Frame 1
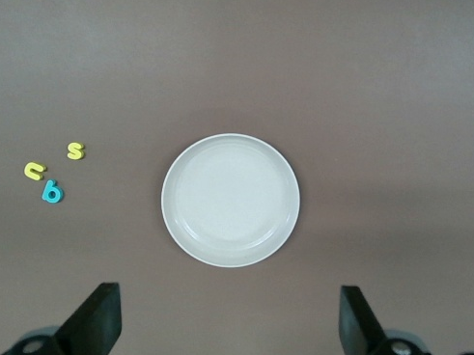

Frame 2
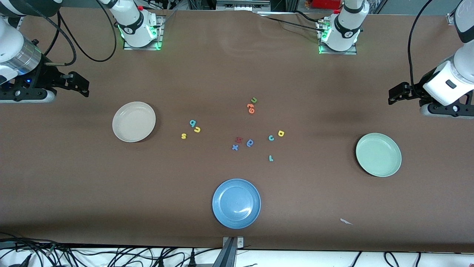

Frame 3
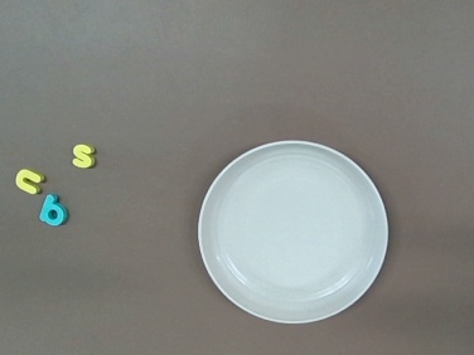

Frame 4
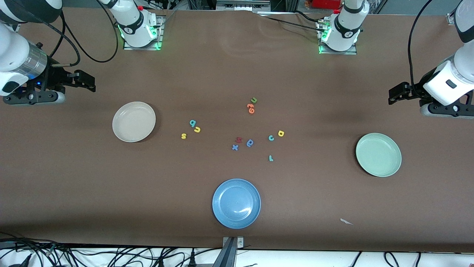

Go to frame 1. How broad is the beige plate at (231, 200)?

about 20.0 centimeters

